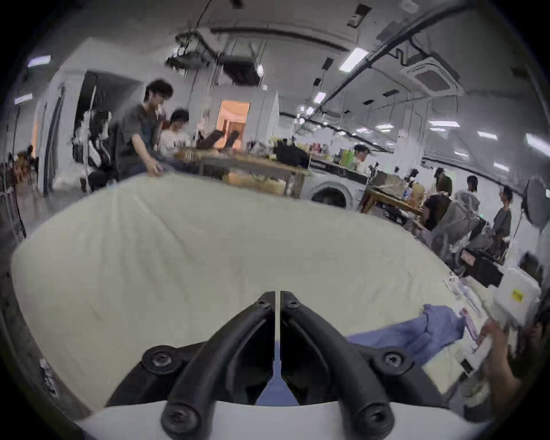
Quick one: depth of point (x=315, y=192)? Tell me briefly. Depth: 1.372 m.
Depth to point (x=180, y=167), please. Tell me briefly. Depth: 1.203 m.
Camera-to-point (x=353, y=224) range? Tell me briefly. Somewhere near 0.840 m.
